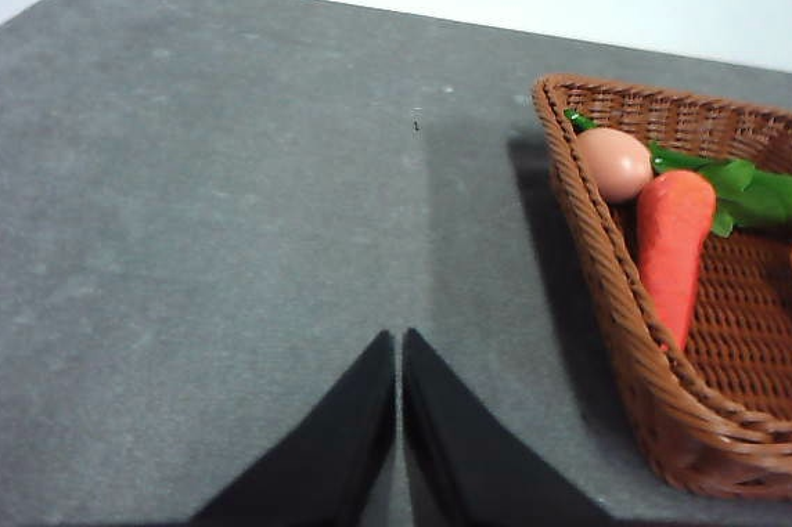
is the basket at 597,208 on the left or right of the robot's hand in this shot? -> right
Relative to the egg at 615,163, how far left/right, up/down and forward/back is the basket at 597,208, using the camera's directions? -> left: 3.8 cm, down: 2.5 cm, back: 8.7 cm
